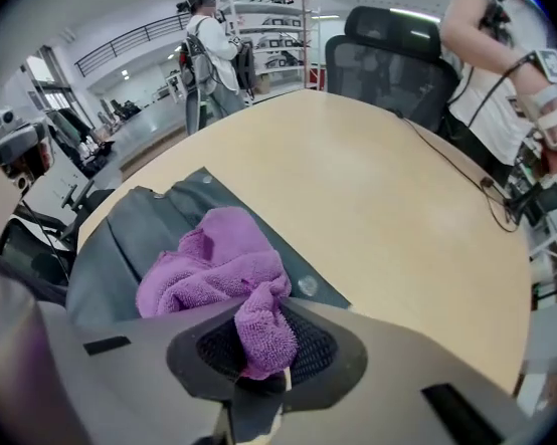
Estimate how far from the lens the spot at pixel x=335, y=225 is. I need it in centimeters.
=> The distance between the lens and the spot at pixel x=335, y=225 is 19.4 cm.
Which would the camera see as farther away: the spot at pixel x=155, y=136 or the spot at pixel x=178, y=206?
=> Comparing the spot at pixel x=178, y=206 and the spot at pixel x=155, y=136, the more distant object is the spot at pixel x=155, y=136.
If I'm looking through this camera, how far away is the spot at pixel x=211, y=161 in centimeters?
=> The spot at pixel x=211, y=161 sits 29.7 cm from the camera.
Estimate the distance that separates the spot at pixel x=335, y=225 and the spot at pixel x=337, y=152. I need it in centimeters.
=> The segment joining the spot at pixel x=335, y=225 and the spot at pixel x=337, y=152 has a length of 17.4 cm.
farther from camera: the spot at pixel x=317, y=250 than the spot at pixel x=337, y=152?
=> No.
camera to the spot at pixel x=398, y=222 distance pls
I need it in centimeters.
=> The depth of the spot at pixel x=398, y=222 is 18.8 cm.
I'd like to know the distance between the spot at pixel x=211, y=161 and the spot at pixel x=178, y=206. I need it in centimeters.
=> The distance separating the spot at pixel x=211, y=161 and the spot at pixel x=178, y=206 is roughly 14.3 cm.
